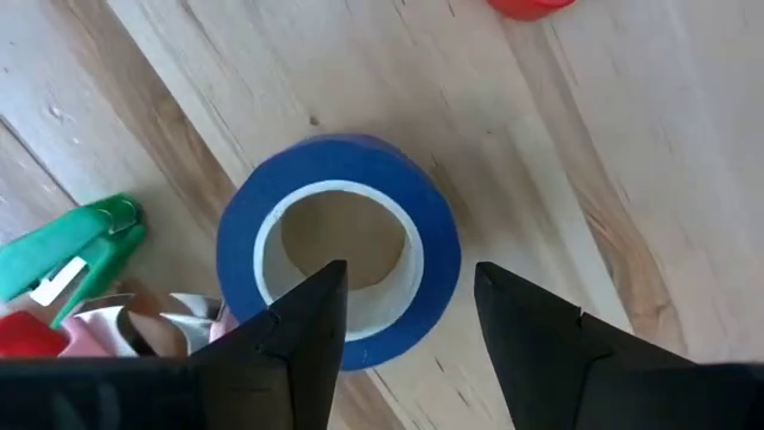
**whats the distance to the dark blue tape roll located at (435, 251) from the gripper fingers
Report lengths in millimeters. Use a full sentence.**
Measured at the fingertips, my distance to the dark blue tape roll located at (435, 251) is 17 millimeters.

